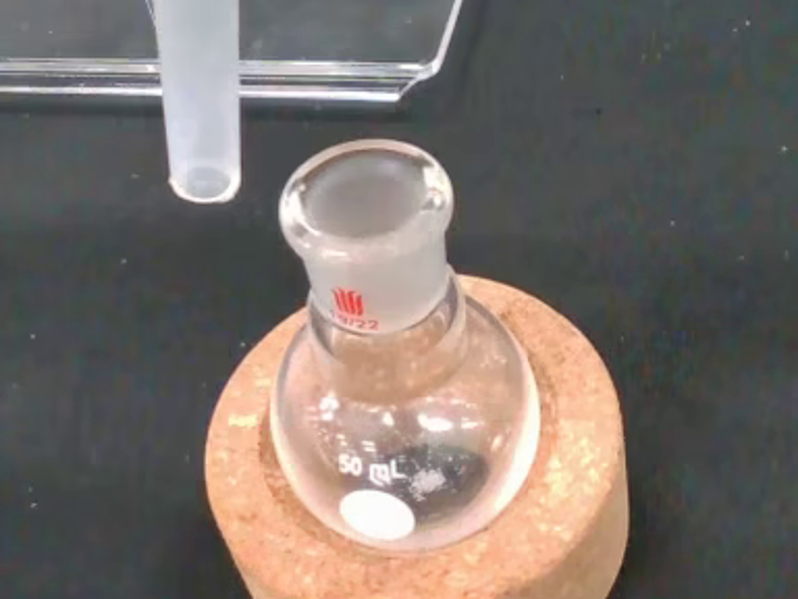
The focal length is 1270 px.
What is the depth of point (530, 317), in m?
0.247
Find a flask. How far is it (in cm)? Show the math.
Position in the image: (400, 379)
Opposite edges: (405, 144), (405, 552)
Apparent span = 552 − 144 = 408 px
True span ≈ 7.0 cm
Depth = focal length × true span / apparent span = 1270 × 7.0 / 408 = 21.8 cm
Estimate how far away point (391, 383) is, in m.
0.209
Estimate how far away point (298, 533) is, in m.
0.223
